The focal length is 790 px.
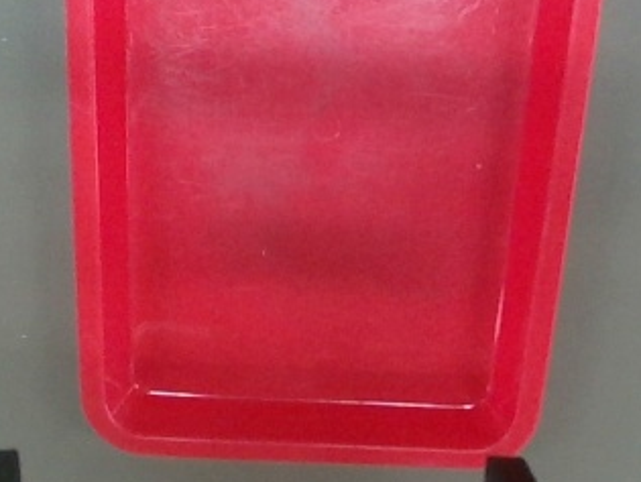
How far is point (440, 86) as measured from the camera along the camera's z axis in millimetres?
423

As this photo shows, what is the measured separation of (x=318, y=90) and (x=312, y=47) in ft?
0.076

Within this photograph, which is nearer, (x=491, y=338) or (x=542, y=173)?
(x=542, y=173)

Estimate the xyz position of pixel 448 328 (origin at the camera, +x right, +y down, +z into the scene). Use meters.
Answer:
(0.076, 0.051, 0.473)

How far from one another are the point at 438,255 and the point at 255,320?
0.114 metres

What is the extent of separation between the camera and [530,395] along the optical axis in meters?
0.459

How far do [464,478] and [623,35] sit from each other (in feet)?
0.942

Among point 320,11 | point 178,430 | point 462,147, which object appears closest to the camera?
point 320,11

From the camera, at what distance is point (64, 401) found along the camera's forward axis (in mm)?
490

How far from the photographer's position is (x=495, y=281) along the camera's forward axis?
1.517 ft

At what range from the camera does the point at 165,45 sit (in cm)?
41.5

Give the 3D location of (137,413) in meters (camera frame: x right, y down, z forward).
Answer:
(-0.109, 0.102, 0.473)

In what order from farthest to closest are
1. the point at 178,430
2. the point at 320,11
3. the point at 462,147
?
the point at 178,430 > the point at 462,147 > the point at 320,11

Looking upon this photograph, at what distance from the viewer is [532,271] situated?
17.24 inches

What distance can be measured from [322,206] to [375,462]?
155 mm

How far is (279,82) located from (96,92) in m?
0.096

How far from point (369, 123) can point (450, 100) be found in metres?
0.046

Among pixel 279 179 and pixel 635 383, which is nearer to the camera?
pixel 279 179

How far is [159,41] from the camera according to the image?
414 millimetres

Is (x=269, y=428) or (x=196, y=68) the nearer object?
(x=196, y=68)

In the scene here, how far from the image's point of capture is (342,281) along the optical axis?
1.516 ft

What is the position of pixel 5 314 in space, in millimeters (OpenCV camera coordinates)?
(-188, 43, 470)

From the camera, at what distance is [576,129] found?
1.331ft
